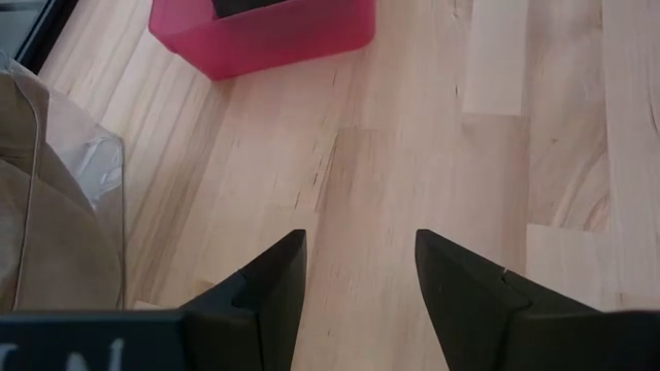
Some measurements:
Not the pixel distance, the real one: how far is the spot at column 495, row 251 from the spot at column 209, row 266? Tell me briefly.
Roughly 8.2 inches.
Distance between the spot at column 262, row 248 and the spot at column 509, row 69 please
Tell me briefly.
Roughly 9.4 inches in a straight line.
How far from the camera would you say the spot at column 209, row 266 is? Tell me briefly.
Roughly 10.3 inches.
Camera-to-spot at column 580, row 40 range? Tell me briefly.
Roughly 10.1 inches from the viewpoint.
